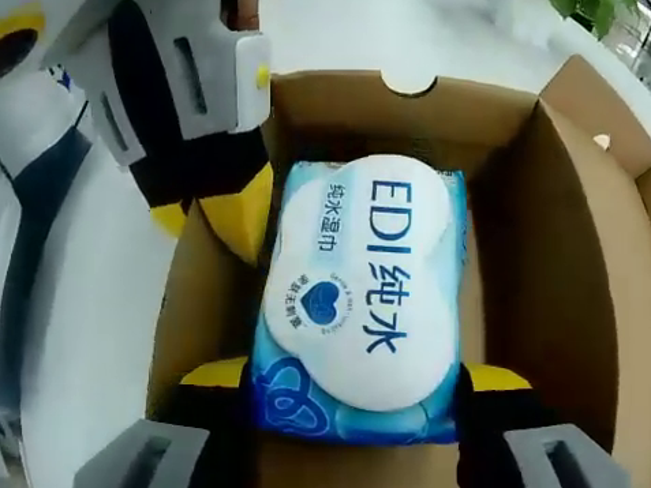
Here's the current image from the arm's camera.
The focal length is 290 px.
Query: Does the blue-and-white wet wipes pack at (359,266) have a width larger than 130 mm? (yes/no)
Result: no
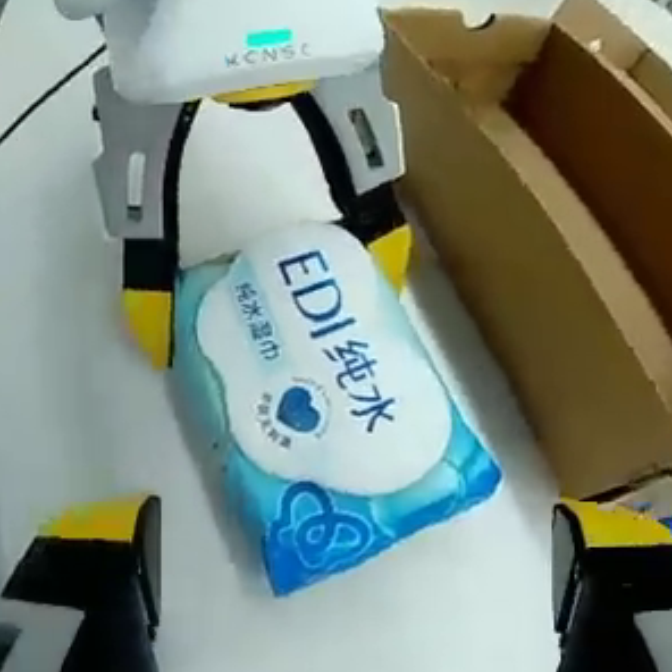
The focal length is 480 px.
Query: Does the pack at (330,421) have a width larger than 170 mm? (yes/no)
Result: no
